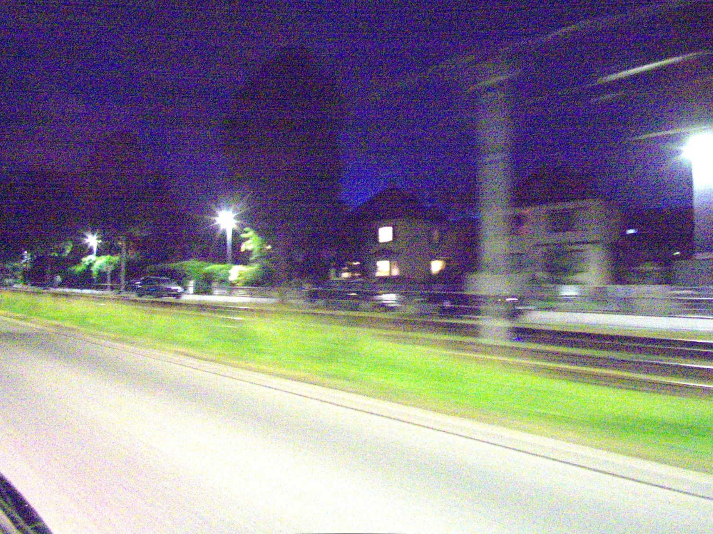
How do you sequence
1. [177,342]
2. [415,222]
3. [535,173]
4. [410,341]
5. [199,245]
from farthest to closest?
1. [199,245]
2. [415,222]
3. [535,173]
4. [410,341]
5. [177,342]

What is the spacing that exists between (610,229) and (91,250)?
66.1 meters

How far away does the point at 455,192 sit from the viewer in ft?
161

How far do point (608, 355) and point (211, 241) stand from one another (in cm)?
5957

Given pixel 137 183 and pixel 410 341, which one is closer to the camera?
pixel 410 341

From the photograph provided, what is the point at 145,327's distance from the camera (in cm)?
1163

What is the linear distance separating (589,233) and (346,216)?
56.7 ft

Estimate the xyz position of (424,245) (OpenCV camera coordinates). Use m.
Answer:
(6.00, -1.82, 39.48)

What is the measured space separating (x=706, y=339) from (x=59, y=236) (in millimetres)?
60411

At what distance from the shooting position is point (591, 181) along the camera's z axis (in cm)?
2983

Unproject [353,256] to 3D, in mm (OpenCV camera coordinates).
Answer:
(-202, -772, 33539)

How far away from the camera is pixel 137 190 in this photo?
35.1 meters

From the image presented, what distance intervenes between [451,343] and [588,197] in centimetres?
2236

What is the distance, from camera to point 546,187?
101 feet

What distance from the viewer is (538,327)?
13609 mm

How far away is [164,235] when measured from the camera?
73.4 meters

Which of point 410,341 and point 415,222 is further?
point 415,222

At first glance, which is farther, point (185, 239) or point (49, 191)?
point (185, 239)

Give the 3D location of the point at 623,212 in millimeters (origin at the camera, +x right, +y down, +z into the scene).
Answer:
(19616, -3872, 32800)

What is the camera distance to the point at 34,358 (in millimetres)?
9123

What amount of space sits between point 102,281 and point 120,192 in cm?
2321

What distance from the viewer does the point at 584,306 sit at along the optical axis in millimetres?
20200

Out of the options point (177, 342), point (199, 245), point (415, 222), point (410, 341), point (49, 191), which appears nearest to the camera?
point (177, 342)
